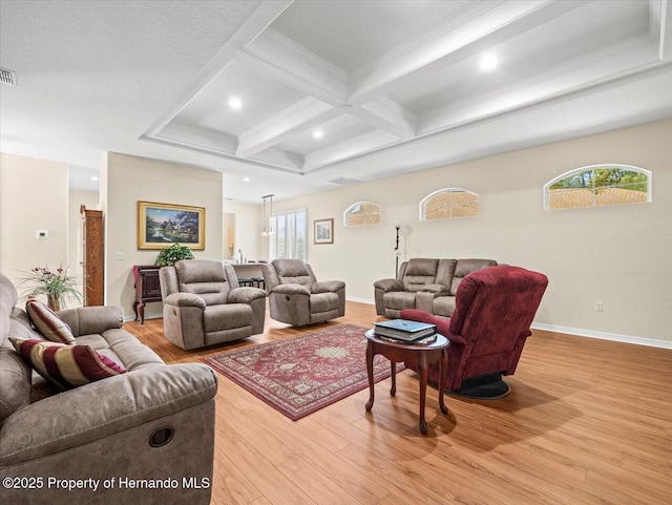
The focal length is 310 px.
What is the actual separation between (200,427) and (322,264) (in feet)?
23.5

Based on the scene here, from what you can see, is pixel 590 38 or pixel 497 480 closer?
pixel 497 480

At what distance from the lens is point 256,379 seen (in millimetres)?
2809

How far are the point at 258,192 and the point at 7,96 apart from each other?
5.49m

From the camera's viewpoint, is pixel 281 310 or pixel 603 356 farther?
pixel 281 310

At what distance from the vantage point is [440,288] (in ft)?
16.4

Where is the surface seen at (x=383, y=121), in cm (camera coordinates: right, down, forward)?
(61, -167, 400)

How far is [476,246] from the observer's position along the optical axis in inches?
219

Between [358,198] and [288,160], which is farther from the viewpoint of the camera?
[358,198]

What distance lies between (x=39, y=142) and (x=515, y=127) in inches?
265

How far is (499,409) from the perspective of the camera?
2.31 metres

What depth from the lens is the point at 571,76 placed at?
10.4ft

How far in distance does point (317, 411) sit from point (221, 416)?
0.69 m

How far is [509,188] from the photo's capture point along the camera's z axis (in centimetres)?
516

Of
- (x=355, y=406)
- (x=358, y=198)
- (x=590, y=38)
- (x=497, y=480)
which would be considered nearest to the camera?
(x=497, y=480)

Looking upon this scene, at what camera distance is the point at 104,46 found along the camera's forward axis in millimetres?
2514

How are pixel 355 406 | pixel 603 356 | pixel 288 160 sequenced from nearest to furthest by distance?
pixel 355 406 < pixel 603 356 < pixel 288 160

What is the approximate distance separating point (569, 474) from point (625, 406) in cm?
118

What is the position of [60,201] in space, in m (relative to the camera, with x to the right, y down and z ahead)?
(-5.07, -0.95, 5.79)

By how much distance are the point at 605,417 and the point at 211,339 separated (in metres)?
3.63

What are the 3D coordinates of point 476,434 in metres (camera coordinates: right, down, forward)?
(0.89, 1.15, 2.00)

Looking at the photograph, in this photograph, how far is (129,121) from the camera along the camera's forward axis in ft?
12.8

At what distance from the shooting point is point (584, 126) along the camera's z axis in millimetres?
4078
